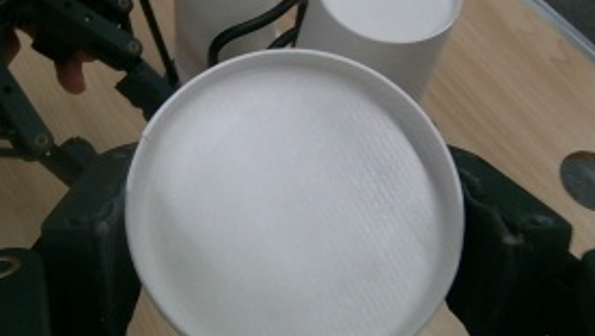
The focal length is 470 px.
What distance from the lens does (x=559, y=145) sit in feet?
1.270

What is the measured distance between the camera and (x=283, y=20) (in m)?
0.415

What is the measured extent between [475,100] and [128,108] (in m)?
0.282

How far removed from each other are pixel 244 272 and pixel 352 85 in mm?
35

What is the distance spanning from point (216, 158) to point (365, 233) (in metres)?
0.026

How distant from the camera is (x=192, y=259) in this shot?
0.072m

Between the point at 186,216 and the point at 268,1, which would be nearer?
the point at 186,216

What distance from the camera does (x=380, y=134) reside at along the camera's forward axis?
79 mm

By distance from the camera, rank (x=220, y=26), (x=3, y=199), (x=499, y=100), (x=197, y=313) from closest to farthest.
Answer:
(x=197, y=313) < (x=220, y=26) < (x=3, y=199) < (x=499, y=100)

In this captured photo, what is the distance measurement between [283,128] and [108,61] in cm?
16.8

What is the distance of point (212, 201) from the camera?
74mm

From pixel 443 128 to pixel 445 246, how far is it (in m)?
0.324

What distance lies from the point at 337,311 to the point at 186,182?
3.1cm

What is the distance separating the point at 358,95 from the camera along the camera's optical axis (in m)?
0.079

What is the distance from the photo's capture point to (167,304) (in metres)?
0.070

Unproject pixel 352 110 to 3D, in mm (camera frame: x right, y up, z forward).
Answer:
(9, 10, 79)

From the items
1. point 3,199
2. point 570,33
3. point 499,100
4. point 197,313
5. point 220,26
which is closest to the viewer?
point 197,313

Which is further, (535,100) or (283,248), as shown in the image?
(535,100)

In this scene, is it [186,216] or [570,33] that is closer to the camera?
[186,216]

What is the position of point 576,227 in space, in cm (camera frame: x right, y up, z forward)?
(19.9, -4.2, 36.1)

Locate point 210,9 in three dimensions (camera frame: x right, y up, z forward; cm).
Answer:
(-4.8, 8.7, 25.1)

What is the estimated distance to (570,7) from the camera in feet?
4.094

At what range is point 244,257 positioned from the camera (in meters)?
0.072
